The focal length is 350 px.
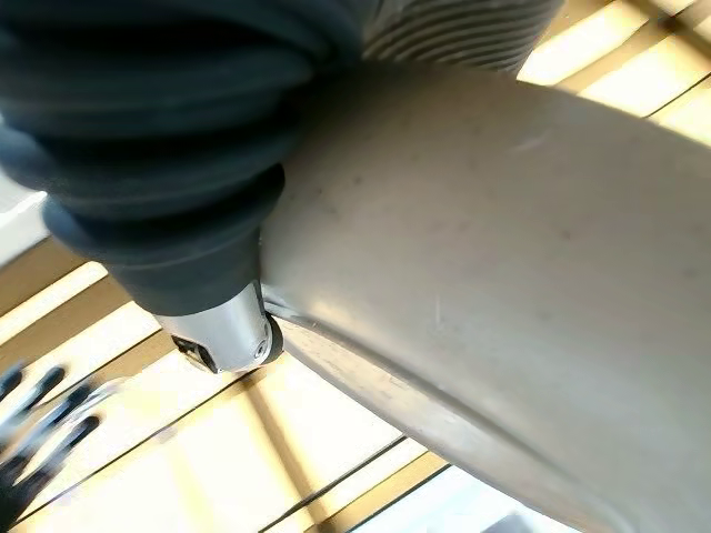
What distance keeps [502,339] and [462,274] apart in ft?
0.040

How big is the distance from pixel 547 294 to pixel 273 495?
2.054 feet

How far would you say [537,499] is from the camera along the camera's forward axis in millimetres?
97

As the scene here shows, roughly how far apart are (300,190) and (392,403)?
8.1 centimetres

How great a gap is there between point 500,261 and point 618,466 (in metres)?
0.039

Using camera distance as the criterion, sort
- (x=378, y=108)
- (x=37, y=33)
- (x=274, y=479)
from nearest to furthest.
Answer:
1. (x=37, y=33)
2. (x=378, y=108)
3. (x=274, y=479)

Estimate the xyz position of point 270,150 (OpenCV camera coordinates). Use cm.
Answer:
(-1.0, -2.0, 5.2)

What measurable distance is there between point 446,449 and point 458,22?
0.128 metres

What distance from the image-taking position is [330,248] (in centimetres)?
6.7

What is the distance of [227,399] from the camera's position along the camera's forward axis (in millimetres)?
603

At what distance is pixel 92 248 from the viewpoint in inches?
2.10

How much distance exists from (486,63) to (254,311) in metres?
0.074

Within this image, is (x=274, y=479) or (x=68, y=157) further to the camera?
(x=274, y=479)

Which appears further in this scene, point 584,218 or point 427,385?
point 427,385

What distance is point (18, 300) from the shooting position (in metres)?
0.706

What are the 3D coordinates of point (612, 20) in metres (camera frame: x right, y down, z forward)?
(0.557, -0.537, 0.710)

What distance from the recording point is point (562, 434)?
60 mm

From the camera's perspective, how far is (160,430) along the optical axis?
2.005ft

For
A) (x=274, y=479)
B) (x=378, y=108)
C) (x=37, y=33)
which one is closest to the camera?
(x=37, y=33)

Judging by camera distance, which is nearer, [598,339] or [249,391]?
[598,339]

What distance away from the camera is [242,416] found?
23.39 inches

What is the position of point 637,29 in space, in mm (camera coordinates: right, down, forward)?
(600, -513, 700)

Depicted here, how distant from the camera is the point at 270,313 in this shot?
9.3 cm
